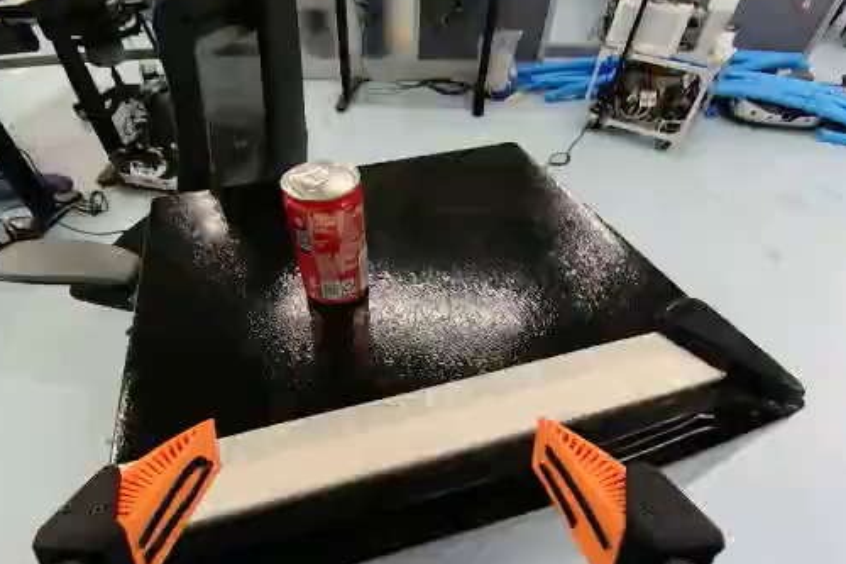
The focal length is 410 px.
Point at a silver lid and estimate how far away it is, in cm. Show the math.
Location: (315, 180)
Endpoints: (281, 181), (357, 181)
Apparent span = 357 − 281 = 76 px
True span ≈ 5.3 cm
Distance from the camera = focal length × true span / apparent span = 410 × 5.3 / 76 = 28.6 cm
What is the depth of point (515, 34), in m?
2.532
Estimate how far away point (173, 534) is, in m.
0.146
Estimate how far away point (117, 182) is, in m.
2.173
